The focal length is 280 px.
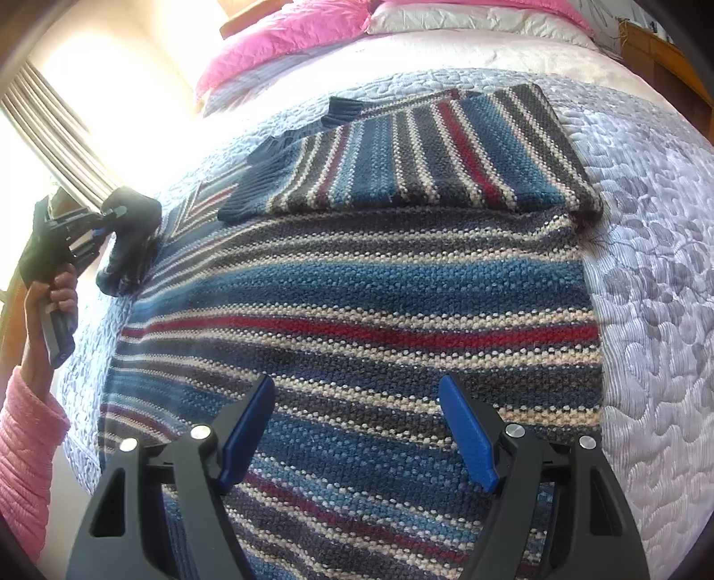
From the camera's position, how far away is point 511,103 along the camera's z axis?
173 mm

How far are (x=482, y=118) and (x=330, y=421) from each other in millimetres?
266

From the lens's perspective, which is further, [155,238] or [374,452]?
[155,238]

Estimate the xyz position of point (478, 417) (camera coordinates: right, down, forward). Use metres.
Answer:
(0.041, 0.038, 0.080)

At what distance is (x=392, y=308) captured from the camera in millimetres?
150

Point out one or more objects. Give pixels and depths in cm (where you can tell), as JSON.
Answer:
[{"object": "striped sweater", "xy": [357, 286], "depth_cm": 16.4}, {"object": "stripy knitted sweater", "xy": [357, 312], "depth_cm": 15.6}, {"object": "big bed", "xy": [647, 276]}]

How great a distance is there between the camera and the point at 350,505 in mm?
104

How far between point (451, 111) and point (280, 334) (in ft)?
0.816

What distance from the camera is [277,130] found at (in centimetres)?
36.4

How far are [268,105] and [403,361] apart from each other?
0.568 m

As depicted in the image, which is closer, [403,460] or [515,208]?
[403,460]

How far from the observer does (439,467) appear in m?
0.102

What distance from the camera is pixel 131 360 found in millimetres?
246

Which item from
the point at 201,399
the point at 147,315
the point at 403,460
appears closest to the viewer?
the point at 403,460

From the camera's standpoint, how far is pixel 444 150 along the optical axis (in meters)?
0.189

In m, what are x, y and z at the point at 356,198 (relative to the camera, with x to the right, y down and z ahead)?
(0.000, -0.075, 0.186)

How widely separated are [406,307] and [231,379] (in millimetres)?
124

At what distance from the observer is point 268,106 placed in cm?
43.4
